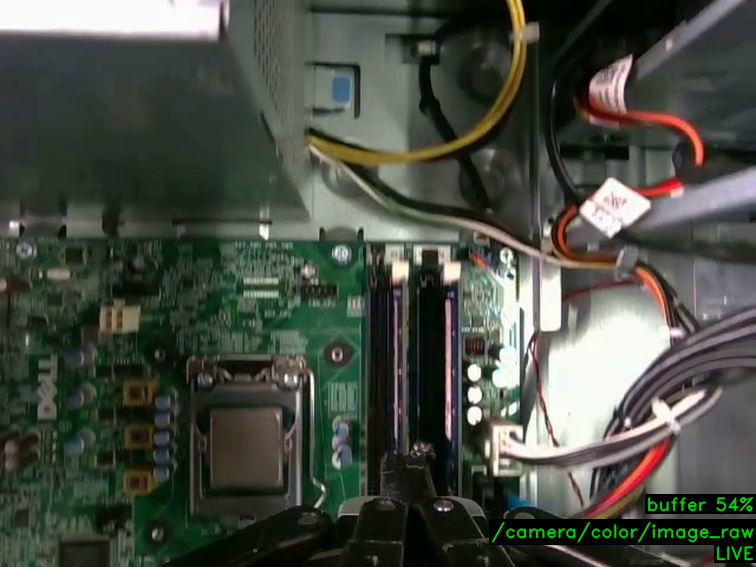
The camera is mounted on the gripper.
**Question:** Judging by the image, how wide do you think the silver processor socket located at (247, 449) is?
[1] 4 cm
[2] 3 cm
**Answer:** 2

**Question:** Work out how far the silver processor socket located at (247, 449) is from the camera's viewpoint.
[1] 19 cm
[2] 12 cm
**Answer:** 1

